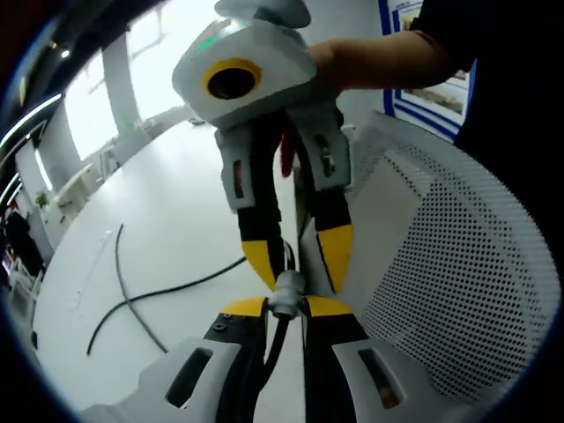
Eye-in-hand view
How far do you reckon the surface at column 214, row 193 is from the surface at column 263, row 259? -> 0.394 meters
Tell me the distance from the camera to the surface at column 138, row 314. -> 0.225 meters
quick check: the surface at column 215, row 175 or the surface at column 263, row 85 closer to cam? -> The surface at column 263, row 85
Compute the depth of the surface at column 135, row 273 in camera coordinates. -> 0.291 meters
